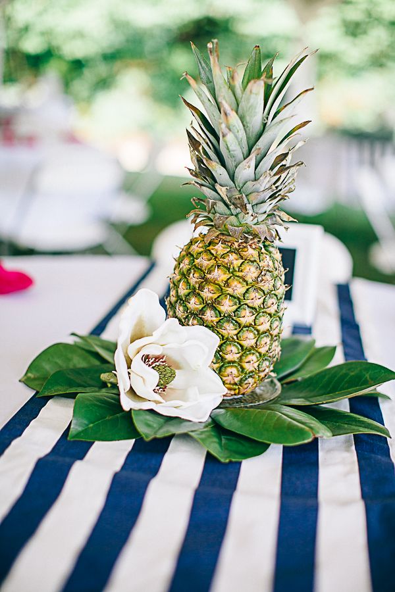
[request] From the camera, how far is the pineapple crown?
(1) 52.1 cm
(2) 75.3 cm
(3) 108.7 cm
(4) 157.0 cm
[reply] 2
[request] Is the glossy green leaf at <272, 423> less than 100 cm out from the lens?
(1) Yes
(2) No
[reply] 1
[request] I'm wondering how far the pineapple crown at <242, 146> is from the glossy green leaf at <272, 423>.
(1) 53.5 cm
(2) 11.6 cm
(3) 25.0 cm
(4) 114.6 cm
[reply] 3
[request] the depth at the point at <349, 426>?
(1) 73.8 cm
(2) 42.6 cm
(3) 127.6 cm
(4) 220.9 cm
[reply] 1
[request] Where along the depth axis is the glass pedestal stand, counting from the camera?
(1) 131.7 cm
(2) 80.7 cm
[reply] 2
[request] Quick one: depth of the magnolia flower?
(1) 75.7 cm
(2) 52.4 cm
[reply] 1
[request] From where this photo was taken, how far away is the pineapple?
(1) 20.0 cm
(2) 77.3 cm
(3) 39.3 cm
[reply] 2
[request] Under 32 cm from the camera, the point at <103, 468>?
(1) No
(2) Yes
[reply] 1
